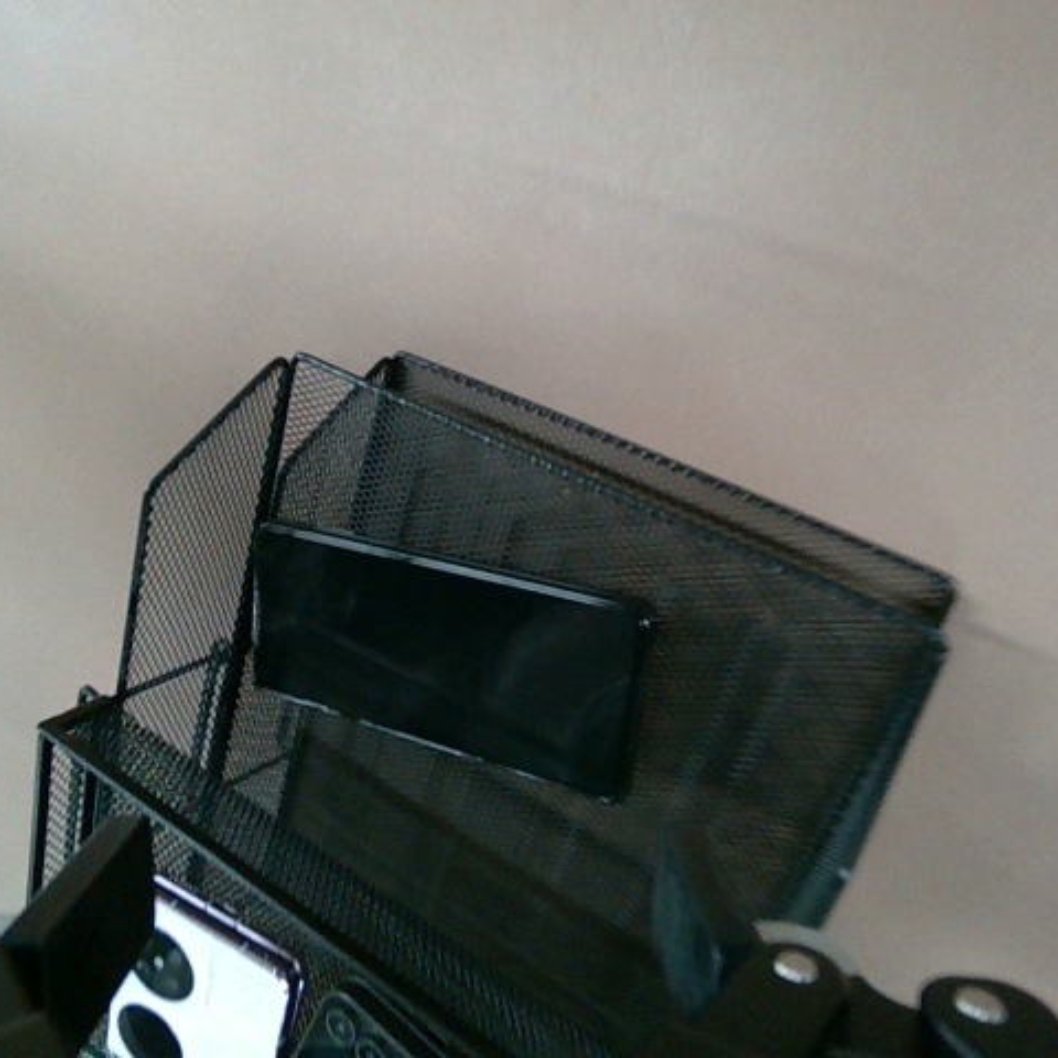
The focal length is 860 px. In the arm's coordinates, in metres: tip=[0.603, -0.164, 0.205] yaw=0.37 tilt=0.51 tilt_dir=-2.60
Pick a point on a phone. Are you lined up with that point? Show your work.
Phone: pixel (210, 990)
Going straight down, the gripper lands at: (677, 593)
Error right in the picture ≈ -0.128 m
Error up in the picture ≈ -0.128 m
Picture right, in the arm's axes = (cos(yaw), sin(yaw)) = (cos(0.37), sin(0.37)) = (0.932, 0.362)
Picture up, in the arm's axes = (-sin(yaw), cos(yaw)) = (-0.362, 0.932)
Move = error right * picture right + error up * picture up = -0.128 * (0.932, 0.362) + (-0.128) * (-0.362, 0.932) = (-0.073, -0.166) m
New position = tip + move = (0.603, -0.164) + (-0.073, -0.166) = (0.530, -0.330) m
Distance to move = sqrt((-0.073)^2 + (-0.166)^2) = 0.181 m
Lined up (within 0.02 m)? 0.181 >= 0.02, so no
